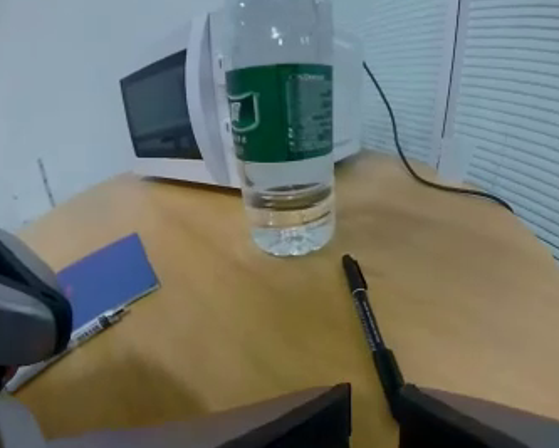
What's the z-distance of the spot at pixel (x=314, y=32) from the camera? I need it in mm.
167 millimetres.
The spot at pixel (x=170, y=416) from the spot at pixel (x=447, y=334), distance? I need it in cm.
18.4 centimetres.
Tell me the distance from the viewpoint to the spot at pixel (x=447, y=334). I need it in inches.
5.3 inches.
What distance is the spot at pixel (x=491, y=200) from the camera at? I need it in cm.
31.2 centimetres.
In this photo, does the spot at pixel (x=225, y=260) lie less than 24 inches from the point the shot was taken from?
Yes.
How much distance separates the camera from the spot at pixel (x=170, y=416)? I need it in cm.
13.1 centimetres.
